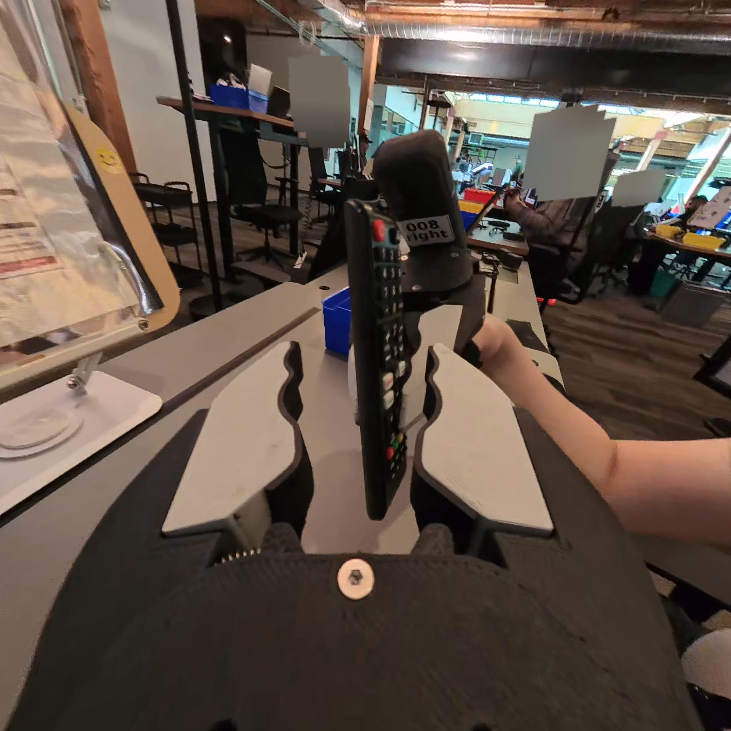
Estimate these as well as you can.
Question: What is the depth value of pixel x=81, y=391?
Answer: Approximately 0.43m.

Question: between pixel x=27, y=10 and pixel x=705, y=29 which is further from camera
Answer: Pixel x=705, y=29, by depth.

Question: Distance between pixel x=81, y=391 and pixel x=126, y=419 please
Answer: Approximately 0.09m.

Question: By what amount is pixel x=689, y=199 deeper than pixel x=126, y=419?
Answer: Approximately 4.08m.

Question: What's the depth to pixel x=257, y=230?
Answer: Maybe 4.26m.

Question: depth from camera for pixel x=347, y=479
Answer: It's about 0.38m away.

